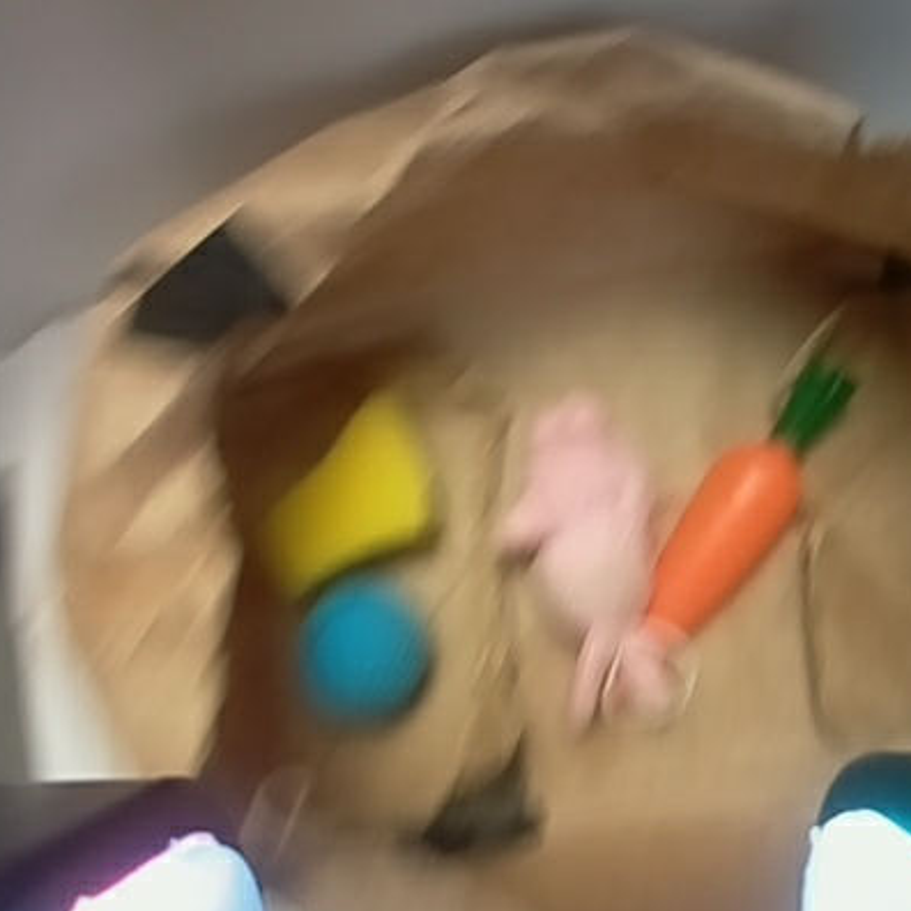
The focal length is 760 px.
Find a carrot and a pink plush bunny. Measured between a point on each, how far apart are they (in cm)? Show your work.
Carrot: at (746, 502), depth ~ 23.6 cm
Pink plush bunny: at (580, 514), depth ~ 22.6 cm
Offset in the image plane ~ 5.3 cm
Depth offset = 23.6 - 22.6 = 1.0 cm
Total distance = sqrt(offset in the image plane**2 + depth offset**2) = sqrt(5.3**2 + 1.0**2) = 5.4 cm
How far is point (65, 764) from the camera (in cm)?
26.1
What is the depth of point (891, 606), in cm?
25.0
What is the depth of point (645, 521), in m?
0.235
